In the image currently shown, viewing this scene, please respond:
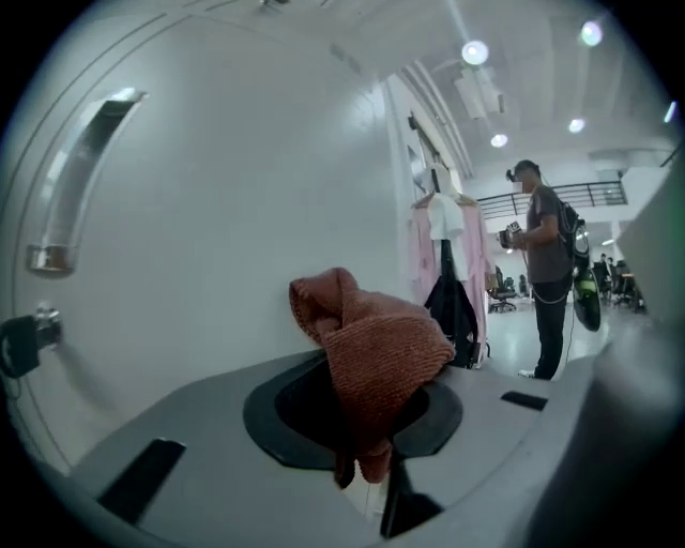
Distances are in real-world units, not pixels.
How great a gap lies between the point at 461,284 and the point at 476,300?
243 millimetres

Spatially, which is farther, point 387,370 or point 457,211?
point 457,211

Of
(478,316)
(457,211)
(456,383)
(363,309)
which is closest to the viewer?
(456,383)

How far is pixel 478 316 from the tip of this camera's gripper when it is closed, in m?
1.029

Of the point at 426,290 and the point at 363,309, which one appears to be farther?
the point at 426,290

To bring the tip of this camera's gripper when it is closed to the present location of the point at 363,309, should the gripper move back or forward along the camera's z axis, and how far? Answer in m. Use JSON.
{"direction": "back", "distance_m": 0.023}

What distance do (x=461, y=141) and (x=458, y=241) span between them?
417.6 cm

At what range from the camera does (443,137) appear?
2636 mm

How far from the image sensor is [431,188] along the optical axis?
0.810 m

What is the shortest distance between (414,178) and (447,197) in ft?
2.457

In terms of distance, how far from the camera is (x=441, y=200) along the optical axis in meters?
0.665

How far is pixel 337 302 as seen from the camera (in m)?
0.098

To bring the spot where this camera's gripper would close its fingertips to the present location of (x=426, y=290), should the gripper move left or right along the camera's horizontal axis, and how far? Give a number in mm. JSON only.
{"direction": "right", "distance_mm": 488}

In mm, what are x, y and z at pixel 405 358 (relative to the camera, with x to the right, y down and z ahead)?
(28, 38, 65)

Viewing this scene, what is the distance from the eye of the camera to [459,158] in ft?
10.285

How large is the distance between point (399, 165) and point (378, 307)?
1.407 meters

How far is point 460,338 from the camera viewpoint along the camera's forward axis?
24.39 inches

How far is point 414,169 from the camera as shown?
1279mm

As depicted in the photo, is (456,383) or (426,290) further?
(426,290)

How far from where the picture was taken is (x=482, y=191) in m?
3.472

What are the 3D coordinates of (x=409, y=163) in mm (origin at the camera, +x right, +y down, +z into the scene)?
(594, -994, 1224)

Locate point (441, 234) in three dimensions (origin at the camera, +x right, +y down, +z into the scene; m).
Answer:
(0.479, -0.190, 0.705)

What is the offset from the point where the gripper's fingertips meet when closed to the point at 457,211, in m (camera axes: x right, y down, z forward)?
(0.532, -0.349, 0.532)

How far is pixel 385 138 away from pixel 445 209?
2.157 feet

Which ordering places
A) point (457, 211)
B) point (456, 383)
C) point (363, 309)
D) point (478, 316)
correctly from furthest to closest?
point (478, 316), point (457, 211), point (363, 309), point (456, 383)

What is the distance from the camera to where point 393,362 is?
0.065 m
